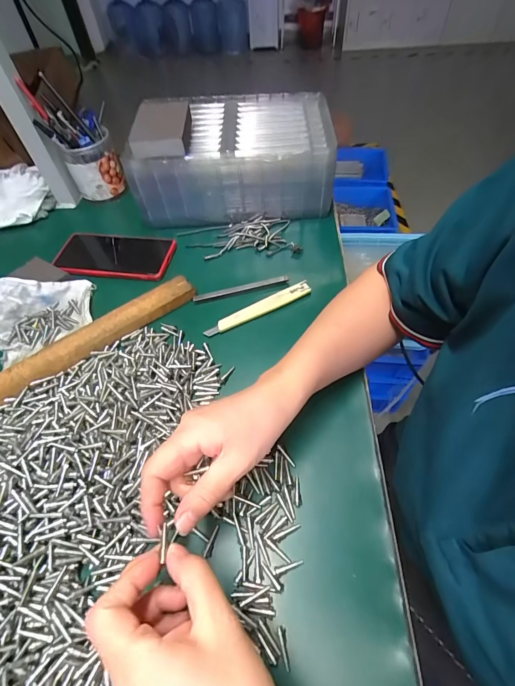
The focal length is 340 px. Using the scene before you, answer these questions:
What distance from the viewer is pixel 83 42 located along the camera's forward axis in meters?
2.080

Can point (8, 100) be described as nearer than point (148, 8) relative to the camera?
Yes

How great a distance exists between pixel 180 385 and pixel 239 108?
41.0 centimetres

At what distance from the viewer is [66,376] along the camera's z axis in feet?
1.238

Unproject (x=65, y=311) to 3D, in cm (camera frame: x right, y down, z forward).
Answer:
(-23.9, -4.0, 42.8)

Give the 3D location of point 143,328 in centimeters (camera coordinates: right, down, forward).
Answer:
(-13.7, -1.8, 41.2)

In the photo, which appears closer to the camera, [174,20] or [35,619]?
[35,619]

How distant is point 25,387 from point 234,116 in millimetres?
437

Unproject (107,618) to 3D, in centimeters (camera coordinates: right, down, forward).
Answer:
(-7.7, 14.2, 17.7)

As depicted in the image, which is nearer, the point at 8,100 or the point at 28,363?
the point at 28,363

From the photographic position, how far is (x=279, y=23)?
2061 millimetres

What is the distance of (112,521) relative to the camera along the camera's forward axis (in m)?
0.281

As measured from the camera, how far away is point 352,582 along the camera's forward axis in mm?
259

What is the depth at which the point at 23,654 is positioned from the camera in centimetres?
23.7

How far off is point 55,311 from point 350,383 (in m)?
0.364

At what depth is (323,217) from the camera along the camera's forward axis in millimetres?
521

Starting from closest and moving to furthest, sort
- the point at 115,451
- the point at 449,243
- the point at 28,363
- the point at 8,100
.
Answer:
the point at 449,243
the point at 115,451
the point at 28,363
the point at 8,100

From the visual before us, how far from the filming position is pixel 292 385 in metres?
0.274

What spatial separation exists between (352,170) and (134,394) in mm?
1658

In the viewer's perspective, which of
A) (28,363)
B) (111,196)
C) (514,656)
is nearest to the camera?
(514,656)

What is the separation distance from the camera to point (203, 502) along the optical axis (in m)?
0.232

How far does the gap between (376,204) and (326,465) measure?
145.6 cm

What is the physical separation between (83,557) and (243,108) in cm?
57.1
